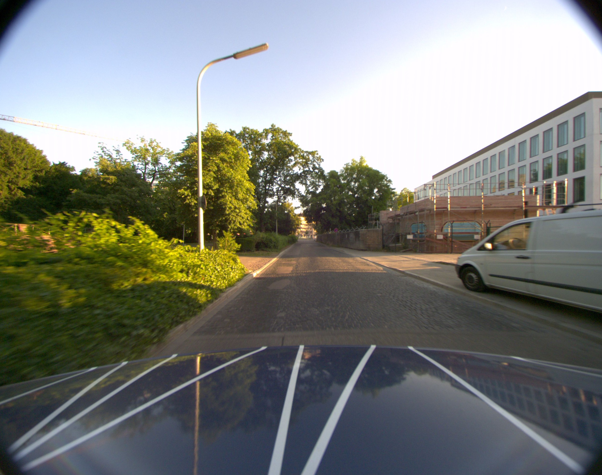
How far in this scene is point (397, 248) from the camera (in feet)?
61.7

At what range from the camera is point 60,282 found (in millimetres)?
3234

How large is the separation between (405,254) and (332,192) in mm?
27976

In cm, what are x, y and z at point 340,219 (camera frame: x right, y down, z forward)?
(800, -419, 4438)

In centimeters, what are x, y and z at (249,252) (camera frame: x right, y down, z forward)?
(-499, 123, 2009)

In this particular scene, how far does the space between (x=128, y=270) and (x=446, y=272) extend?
10.8 metres

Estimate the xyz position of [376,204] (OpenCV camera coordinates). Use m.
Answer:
(14.30, -6.88, 40.91)

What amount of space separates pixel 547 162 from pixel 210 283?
46.3m

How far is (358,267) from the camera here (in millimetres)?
11574

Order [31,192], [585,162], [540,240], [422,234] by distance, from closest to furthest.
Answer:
[540,240]
[422,234]
[585,162]
[31,192]

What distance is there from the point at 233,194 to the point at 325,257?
9.58 meters

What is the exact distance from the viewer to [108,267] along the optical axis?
4.29 m

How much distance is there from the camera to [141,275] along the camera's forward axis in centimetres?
460

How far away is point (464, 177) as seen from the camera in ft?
152

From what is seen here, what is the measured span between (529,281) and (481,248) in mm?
1333

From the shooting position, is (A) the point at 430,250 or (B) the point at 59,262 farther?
(A) the point at 430,250

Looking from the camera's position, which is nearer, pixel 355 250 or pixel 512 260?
pixel 512 260

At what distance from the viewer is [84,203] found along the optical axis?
26.4m

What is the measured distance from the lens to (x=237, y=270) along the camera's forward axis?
8.00 m

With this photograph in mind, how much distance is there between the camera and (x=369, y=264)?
12.7 m

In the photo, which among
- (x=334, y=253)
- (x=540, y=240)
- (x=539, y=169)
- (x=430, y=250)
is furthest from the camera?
(x=539, y=169)

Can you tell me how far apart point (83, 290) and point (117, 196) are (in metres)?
30.0
